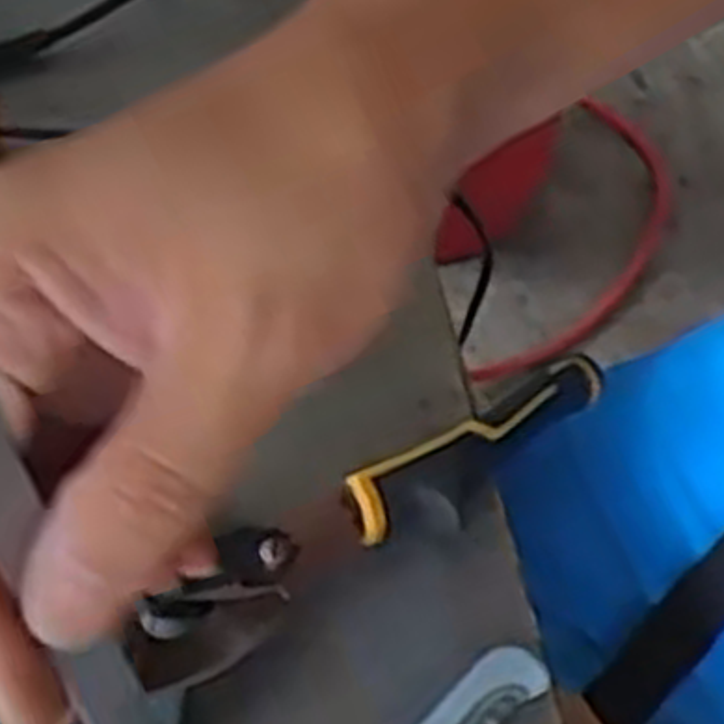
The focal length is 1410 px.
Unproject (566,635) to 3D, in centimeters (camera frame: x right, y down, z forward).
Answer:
(7.8, 10.3, 54.8)

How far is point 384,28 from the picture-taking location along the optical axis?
259 mm

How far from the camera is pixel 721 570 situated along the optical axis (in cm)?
48.9

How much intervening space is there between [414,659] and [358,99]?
9.80 inches

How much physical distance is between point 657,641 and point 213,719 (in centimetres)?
16.3

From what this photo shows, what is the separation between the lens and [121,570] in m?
0.256

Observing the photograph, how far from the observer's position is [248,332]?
0.247 metres

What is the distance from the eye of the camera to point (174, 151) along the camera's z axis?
248mm

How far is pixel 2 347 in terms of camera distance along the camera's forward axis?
0.829 ft

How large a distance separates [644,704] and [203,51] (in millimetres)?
342

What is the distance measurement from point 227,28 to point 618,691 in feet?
1.105

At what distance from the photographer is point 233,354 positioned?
24.8cm

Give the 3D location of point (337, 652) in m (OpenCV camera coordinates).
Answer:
(-0.007, 0.091, 0.460)

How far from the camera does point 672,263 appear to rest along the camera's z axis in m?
1.584

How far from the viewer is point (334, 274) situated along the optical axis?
0.253 metres

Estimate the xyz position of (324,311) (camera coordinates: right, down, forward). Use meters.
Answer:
(-0.007, -0.009, 0.254)
